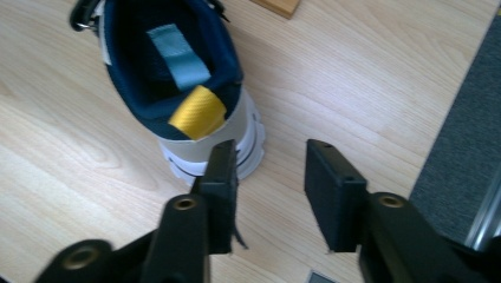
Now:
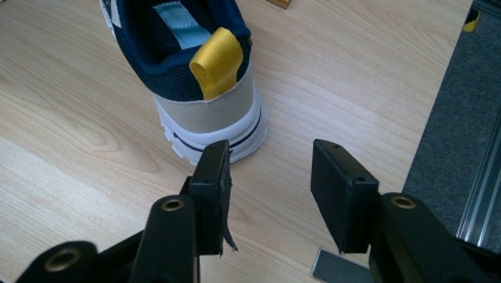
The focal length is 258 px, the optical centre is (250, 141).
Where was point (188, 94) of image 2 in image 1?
[178, 135]
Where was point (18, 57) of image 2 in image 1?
[24, 72]
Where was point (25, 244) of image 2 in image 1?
[35, 254]
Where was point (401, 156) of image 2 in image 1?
[402, 180]
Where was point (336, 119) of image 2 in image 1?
[335, 140]
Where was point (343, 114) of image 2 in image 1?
[343, 135]
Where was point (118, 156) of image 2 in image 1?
[119, 173]
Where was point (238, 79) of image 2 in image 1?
[226, 118]
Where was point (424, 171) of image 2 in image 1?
[440, 167]
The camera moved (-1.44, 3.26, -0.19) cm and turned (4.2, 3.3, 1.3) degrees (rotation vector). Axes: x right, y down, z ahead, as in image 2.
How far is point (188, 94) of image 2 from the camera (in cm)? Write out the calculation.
Same point in image 1: (178, 135)
Lens distortion: small
Without the rotation = (178, 135) rotated by (-4.2, -3.3, -1.3) degrees = (162, 156)
Parallax in y = 156 - 94 = 62 px
Pixels from centre = 156 - 141 = 15 px
Depth = (focal length * move down - pixels from centre * move ahead) / parallax = (258 * 3.26 - 15 * (-0.19)) / 62 = (841.08 - (-2.85)) / 62 = 843.93 / 62 = 13.6 cm
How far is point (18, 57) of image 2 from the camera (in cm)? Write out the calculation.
Same point in image 1: (24, 72)
Lens distortion: small
Without the rotation = (24, 72) rotated by (-4.2, -3.3, -1.3) degrees = (-1, 94)
Parallax in y = 94 - 57 = 37 px
Pixels from centre = 94 - 141 = -47 px
Depth = (focal length * move down - pixels from centre * move ahead) / parallax = (258 * 3.26 - (-47) * (-0.19)) / 37 = (841.08 - 8.93) / 37 = 832.15 / 37 = 22.5 cm
